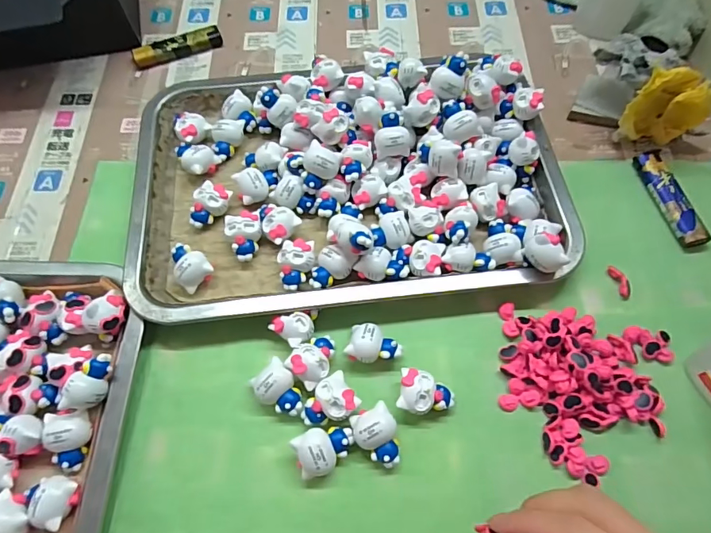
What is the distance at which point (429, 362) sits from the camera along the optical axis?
0.295 meters

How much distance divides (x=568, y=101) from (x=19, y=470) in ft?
1.552

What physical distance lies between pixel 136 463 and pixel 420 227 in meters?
0.232

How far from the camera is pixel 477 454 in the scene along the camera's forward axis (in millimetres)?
272

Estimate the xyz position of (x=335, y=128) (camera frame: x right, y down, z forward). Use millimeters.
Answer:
(-15, -100, 332)

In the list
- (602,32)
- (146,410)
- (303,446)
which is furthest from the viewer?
(602,32)

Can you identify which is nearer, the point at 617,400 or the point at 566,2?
the point at 617,400

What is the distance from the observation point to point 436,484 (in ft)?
0.872

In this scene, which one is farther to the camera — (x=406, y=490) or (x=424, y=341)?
(x=424, y=341)

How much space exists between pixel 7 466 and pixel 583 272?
37.9 cm

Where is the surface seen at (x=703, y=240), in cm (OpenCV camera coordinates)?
(24.6, -1.8, 32.3)

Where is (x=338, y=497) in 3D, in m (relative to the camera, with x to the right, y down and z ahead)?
(-0.010, 0.134, 0.265)

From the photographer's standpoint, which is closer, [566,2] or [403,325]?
[403,325]

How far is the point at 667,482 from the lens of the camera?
26.4 cm

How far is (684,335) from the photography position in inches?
11.78

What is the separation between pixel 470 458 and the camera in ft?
0.889

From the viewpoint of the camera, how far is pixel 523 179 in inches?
13.58

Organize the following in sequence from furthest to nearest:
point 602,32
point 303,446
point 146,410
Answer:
point 602,32 > point 146,410 > point 303,446

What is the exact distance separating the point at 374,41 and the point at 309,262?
0.244 metres

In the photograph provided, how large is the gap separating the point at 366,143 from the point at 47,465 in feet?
0.956

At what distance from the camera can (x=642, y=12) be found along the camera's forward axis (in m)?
0.414

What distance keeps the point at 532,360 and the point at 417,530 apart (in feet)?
0.392

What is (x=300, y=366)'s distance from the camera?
0.276 m
